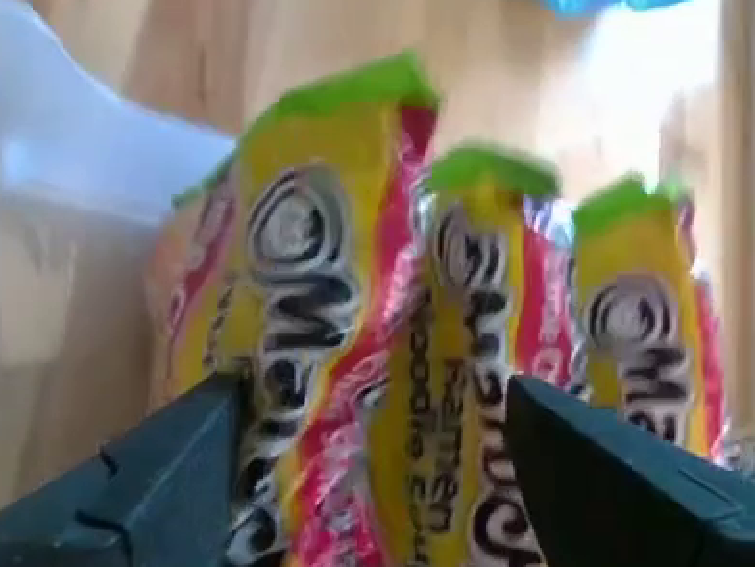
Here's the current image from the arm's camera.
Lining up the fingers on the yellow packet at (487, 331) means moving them 0.8 in right and 0.4 in up.
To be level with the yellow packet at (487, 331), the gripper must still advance 0.3 in.
